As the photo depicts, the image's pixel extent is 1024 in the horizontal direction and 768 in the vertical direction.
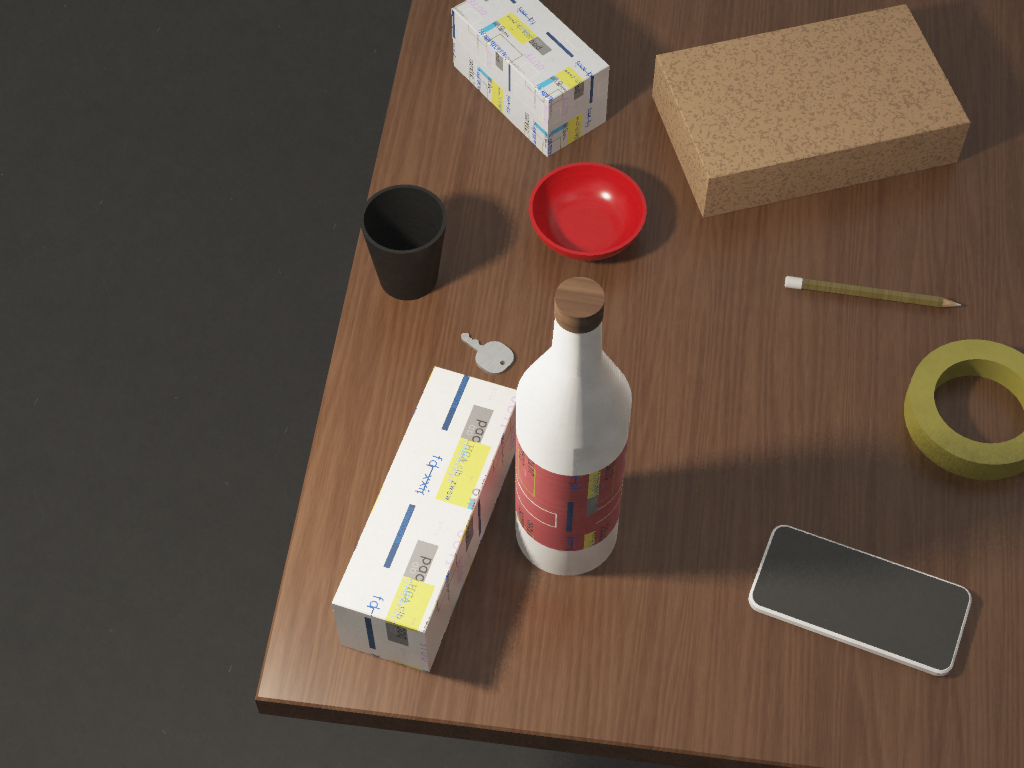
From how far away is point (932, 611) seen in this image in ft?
4.073

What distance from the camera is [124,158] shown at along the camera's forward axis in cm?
233.9

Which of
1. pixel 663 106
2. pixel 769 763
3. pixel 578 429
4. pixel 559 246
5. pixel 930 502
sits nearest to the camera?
pixel 578 429

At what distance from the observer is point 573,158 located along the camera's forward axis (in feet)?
4.847

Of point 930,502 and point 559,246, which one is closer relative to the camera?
point 930,502

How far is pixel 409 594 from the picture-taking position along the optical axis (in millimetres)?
1180

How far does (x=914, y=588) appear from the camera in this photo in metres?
1.251

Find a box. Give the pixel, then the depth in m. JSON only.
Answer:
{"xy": [531, 69], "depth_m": 1.435}

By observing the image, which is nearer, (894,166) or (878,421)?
(878,421)

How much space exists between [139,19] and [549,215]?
1.247 m

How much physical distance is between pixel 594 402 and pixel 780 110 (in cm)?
45.4

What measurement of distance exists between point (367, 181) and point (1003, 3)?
3.234 ft

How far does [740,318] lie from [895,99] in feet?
0.778

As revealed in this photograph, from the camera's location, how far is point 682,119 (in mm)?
1435

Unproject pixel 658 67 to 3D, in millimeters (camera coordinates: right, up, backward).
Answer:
(125, 270, -1472)

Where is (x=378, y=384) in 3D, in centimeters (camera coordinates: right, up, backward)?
(-10.5, 0.0, -135.5)

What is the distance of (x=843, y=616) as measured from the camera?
1239 mm

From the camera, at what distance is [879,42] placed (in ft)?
4.847
